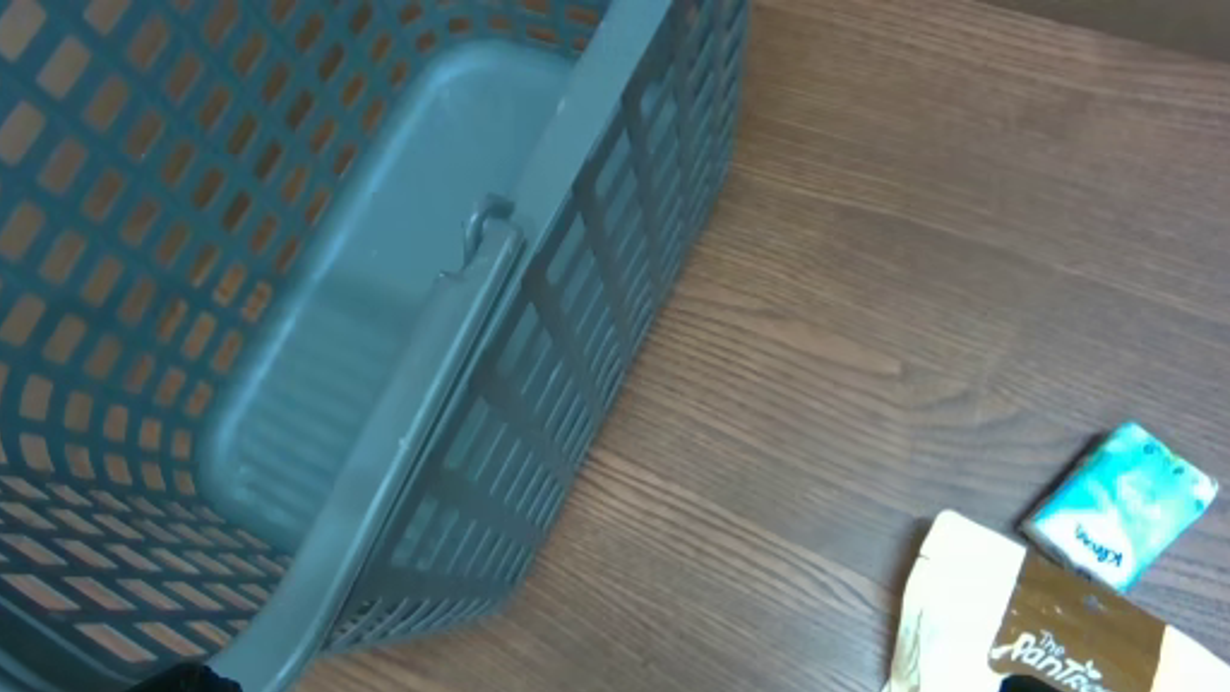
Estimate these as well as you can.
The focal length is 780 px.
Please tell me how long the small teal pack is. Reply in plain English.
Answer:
Physically, the small teal pack is about 0.076 metres in length.
